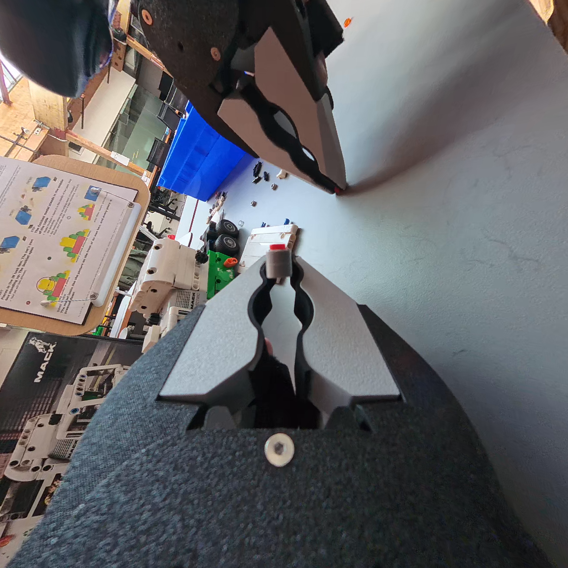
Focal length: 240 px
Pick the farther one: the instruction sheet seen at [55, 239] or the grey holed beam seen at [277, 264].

The instruction sheet.

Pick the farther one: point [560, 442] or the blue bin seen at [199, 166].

The blue bin seen at [199, 166].

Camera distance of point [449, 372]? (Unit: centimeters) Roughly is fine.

10 centimeters.

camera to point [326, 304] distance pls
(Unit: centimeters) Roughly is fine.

10 centimeters.

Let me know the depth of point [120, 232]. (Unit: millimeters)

455 millimeters.

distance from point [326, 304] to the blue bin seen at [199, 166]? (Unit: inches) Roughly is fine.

18 inches.

